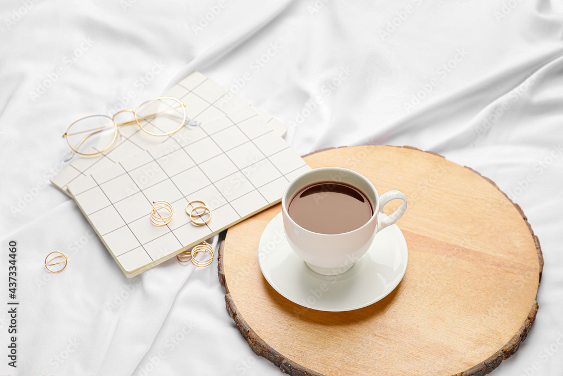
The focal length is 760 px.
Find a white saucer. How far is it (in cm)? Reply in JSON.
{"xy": [333, 287], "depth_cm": 66.0}
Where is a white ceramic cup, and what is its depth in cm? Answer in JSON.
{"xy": [340, 243], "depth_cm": 61.5}
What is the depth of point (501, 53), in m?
0.919
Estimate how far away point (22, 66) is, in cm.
95.5
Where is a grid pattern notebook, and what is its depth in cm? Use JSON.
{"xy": [183, 177], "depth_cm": 78.2}
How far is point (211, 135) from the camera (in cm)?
83.1
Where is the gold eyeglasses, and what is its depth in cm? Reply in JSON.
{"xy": [108, 129], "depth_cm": 89.2}
